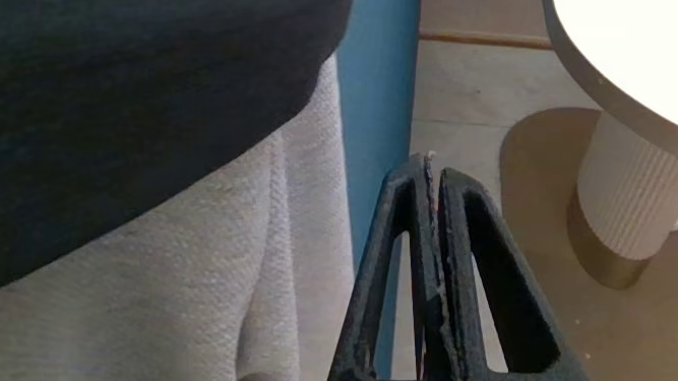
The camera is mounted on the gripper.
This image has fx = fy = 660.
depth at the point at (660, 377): 0.982m
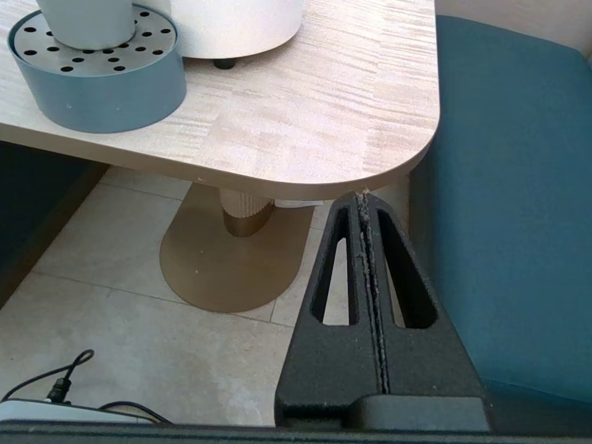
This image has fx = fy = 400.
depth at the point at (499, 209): 0.669m
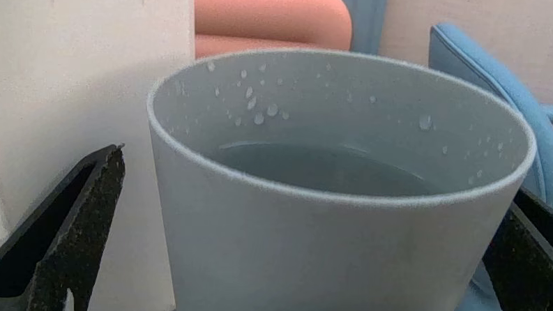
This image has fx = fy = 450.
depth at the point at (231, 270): 0.075m
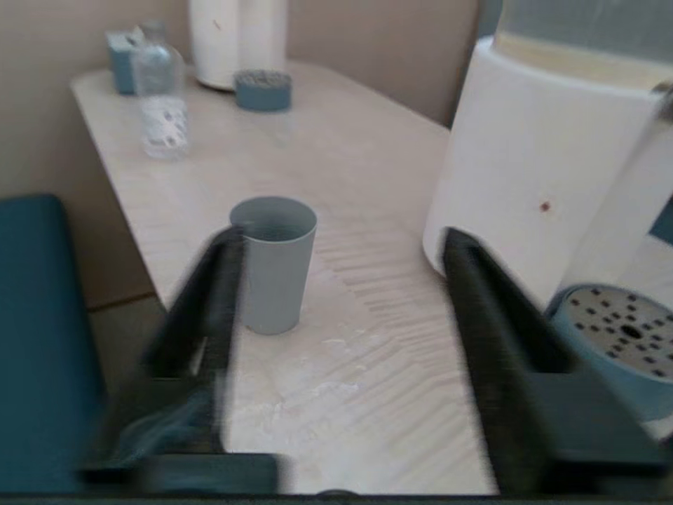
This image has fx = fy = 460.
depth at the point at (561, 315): 0.429m
